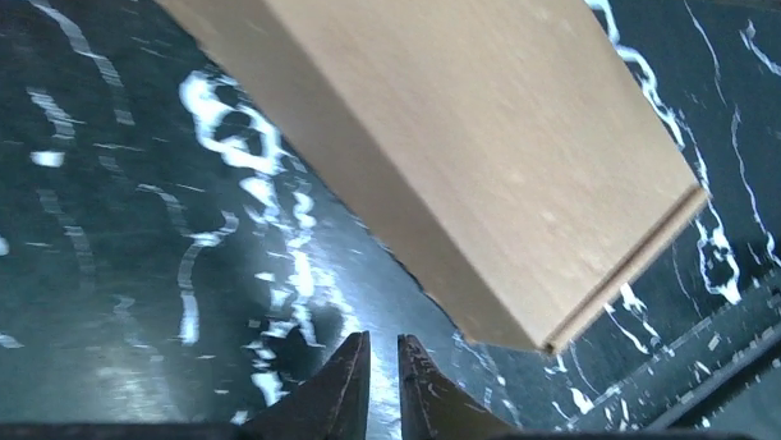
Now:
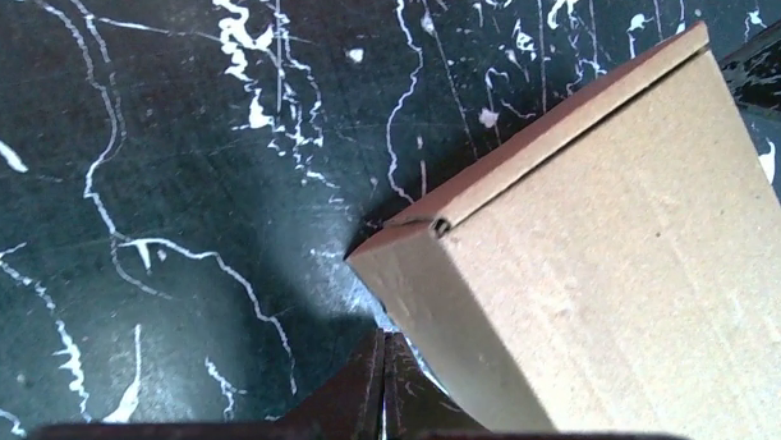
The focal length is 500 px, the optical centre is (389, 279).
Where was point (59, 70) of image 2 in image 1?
out of view
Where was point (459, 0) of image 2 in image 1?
out of view
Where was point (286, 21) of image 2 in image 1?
out of view
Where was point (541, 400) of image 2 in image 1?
[296, 36]
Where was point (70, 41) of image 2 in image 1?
out of view
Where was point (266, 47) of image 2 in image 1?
out of view
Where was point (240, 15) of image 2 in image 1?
out of view
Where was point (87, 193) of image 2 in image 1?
out of view
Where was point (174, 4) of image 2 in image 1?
out of view
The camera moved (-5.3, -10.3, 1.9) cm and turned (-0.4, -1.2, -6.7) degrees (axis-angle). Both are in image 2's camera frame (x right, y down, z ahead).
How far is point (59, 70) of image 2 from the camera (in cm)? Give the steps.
In image 1: out of view, so can't triangulate
Estimated depth ≈ 13.5 cm
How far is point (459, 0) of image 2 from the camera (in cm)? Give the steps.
In image 1: out of view, so can't triangulate
Estimated depth ≈ 16.4 cm
